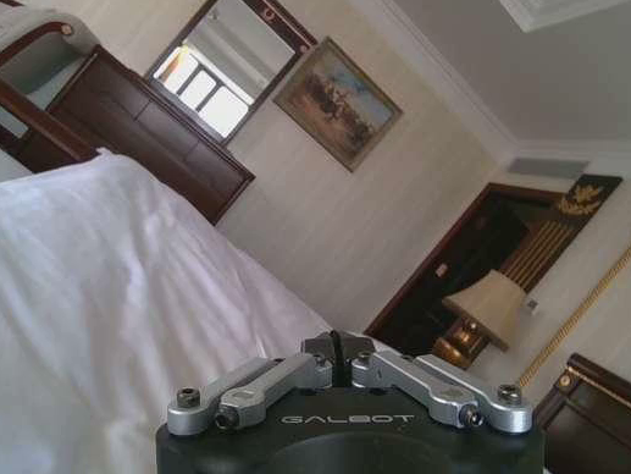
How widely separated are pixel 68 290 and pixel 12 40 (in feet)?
8.301

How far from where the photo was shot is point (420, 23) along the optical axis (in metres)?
3.498

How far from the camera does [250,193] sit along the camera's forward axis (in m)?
3.537

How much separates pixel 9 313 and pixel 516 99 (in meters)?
3.691

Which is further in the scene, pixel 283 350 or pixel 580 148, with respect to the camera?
pixel 580 148

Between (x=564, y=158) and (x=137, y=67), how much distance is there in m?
3.025

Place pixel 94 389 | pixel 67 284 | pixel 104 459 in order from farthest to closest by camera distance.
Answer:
pixel 67 284 → pixel 94 389 → pixel 104 459

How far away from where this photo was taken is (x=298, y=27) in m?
3.322

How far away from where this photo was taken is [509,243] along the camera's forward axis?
3785 mm

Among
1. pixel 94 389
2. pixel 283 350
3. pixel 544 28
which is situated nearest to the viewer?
pixel 94 389

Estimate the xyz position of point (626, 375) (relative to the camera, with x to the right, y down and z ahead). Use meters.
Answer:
(1.369, 0.610, 2.128)

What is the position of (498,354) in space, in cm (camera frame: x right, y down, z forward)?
(104.0, 67.0, 274.7)

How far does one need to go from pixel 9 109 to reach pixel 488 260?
3.377 m

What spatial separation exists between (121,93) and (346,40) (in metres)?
1.652

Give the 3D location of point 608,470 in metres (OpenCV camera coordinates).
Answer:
(1.142, 0.912, 1.885)

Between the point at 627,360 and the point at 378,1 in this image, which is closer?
the point at 627,360

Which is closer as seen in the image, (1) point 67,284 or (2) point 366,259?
(1) point 67,284

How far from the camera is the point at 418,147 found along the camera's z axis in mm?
3810

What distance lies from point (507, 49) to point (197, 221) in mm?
2620

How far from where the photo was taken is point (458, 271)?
12.689ft

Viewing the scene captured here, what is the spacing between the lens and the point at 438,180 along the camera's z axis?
3913 mm

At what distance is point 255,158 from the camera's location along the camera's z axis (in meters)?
3.501

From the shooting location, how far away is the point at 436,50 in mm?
3626
